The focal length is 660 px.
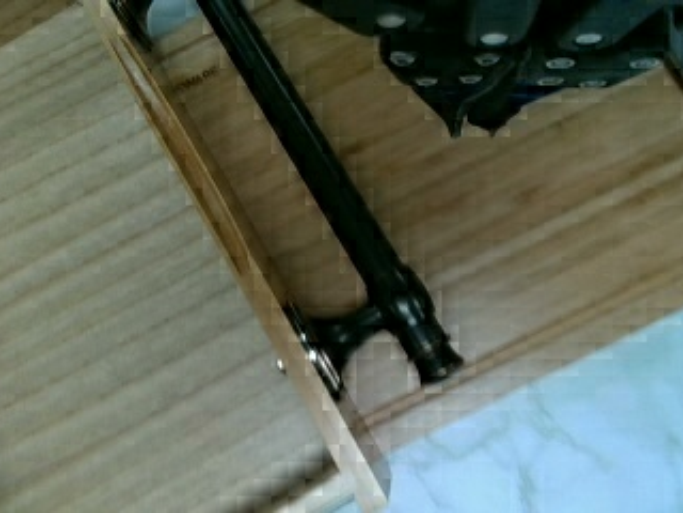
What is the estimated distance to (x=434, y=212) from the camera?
0.393 meters

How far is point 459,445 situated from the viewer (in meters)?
0.382

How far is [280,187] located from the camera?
1.316ft

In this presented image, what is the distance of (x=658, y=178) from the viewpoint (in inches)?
15.09

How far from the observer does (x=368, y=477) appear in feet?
0.921

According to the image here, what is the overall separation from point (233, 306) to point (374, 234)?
0.108m

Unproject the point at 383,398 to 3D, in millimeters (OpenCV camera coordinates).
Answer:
(24, 81, 379)

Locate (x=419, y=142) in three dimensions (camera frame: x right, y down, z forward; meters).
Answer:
(0.048, -0.070, 0.401)

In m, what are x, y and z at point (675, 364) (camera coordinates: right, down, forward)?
(0.189, 0.061, 0.375)

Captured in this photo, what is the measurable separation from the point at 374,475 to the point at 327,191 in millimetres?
139

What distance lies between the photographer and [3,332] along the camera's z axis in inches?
15.83

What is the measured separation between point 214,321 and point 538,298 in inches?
7.48

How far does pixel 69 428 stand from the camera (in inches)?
15.40

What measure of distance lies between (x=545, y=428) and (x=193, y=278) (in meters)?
0.223

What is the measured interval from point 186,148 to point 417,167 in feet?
0.464

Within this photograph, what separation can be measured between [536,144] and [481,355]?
13.0 cm

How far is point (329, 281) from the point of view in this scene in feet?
1.273

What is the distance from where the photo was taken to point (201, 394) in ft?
1.268
